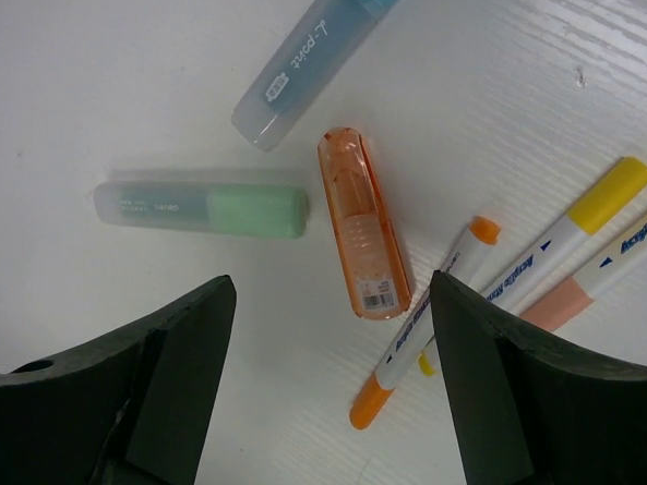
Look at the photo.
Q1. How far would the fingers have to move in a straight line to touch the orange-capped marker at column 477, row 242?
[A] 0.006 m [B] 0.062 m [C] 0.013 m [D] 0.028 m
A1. B

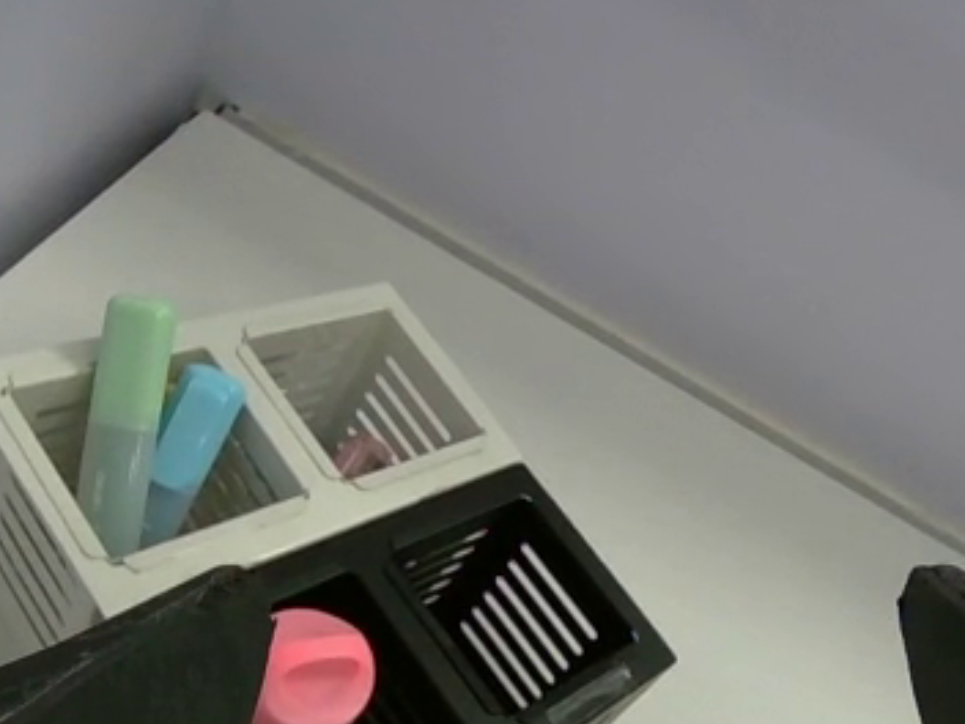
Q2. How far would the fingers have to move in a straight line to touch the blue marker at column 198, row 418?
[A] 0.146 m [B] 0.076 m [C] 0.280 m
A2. C

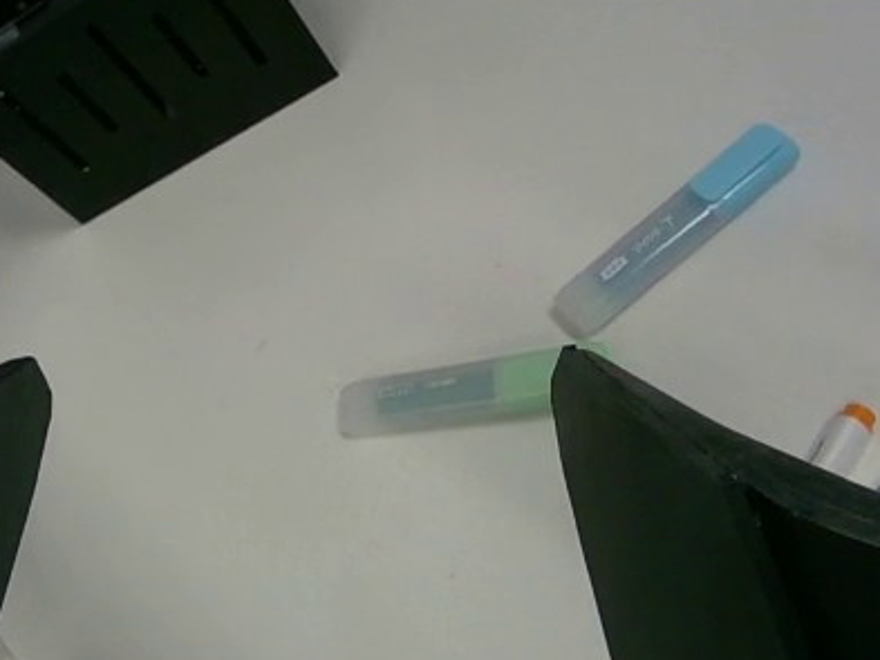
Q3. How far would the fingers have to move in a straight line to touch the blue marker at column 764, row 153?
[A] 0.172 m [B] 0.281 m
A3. B

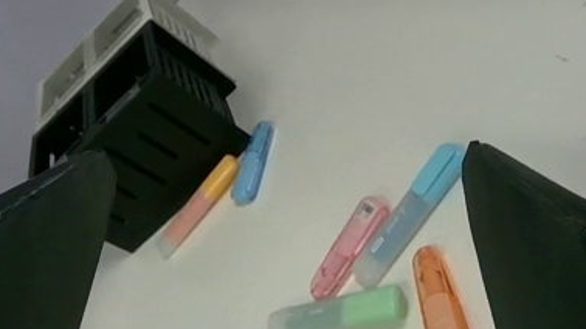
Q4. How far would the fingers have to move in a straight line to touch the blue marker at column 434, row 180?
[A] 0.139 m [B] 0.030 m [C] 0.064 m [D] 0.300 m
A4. D

